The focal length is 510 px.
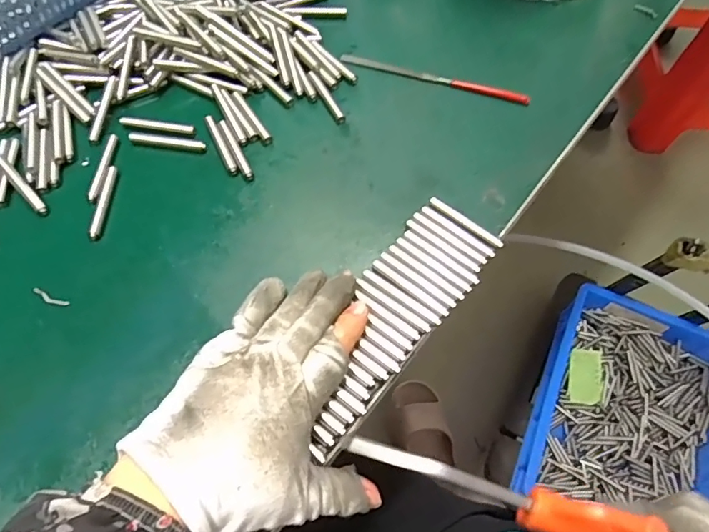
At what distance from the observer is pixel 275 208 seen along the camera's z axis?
363 millimetres

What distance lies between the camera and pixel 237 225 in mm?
355

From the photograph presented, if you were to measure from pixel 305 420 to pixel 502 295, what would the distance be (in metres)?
0.921

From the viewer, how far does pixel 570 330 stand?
0.914m

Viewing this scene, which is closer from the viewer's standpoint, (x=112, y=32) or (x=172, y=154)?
(x=172, y=154)

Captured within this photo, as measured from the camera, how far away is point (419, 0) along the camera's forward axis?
21.76 inches

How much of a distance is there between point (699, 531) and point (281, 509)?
215mm

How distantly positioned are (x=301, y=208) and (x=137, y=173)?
126 mm

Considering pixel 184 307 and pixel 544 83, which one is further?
pixel 544 83

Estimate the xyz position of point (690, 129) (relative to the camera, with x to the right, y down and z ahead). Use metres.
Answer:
(0.908, -0.371, 1.359)

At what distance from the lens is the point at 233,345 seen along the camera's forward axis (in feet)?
0.952

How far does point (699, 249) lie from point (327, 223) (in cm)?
56.3

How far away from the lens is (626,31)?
47.5 cm

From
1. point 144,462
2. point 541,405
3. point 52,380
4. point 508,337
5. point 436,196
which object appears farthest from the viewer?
point 508,337

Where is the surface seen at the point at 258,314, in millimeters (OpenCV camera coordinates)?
(-59, 29, 308)

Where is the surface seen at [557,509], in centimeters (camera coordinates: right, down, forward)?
(9.9, 11.8, 24.4)

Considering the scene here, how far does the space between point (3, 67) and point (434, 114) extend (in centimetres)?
35.0

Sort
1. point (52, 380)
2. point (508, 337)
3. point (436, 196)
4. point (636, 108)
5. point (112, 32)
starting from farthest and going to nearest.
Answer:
point (636, 108)
point (508, 337)
point (112, 32)
point (436, 196)
point (52, 380)

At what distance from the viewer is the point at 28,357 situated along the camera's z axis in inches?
12.16

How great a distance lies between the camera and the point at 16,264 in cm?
34.0

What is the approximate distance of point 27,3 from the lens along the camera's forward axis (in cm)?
42.0

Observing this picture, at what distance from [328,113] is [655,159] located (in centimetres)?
129.3

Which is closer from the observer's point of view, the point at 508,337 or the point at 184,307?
the point at 184,307
